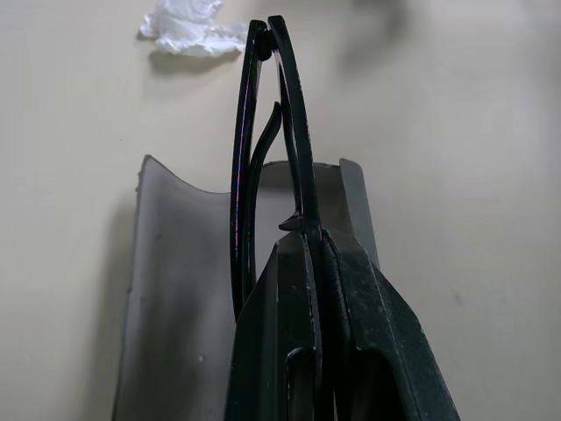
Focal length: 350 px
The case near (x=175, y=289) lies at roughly 0.167 metres from the camera.
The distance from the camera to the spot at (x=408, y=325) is 0.061 metres.
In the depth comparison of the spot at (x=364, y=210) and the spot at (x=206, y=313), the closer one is the spot at (x=206, y=313).
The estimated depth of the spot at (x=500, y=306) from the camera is 0.168 metres.
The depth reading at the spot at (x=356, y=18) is 0.264 metres.
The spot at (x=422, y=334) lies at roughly 0.061 metres from the camera.
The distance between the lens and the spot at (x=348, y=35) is 0.256 metres.
